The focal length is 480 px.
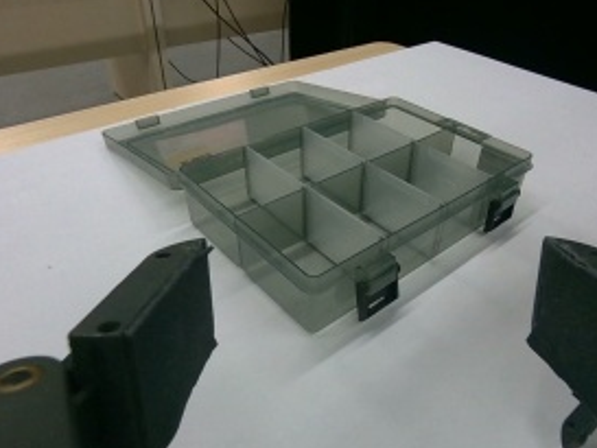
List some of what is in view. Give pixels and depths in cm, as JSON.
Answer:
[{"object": "box", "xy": [333, 191], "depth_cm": 29.2}]

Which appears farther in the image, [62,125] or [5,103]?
[5,103]

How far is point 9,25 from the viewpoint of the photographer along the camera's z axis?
1423mm

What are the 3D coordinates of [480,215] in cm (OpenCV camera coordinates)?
(11.6, -0.6, 29.3)

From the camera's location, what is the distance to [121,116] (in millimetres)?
499

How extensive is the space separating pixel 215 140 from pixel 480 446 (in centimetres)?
31.1

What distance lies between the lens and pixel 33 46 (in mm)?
1487

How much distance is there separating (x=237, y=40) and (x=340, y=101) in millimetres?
1773

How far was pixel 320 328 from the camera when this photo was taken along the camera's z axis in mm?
241

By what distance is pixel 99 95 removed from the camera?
2218 mm

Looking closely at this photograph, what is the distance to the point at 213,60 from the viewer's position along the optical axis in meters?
2.202

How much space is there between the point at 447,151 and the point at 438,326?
158mm

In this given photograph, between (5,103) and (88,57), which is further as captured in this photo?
(5,103)

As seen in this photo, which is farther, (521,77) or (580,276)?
(521,77)

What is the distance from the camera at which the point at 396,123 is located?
372mm

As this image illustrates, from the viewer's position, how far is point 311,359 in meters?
0.229

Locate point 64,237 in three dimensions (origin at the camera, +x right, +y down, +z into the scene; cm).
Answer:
(-14.5, 0.8, 30.6)

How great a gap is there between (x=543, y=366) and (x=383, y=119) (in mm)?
224
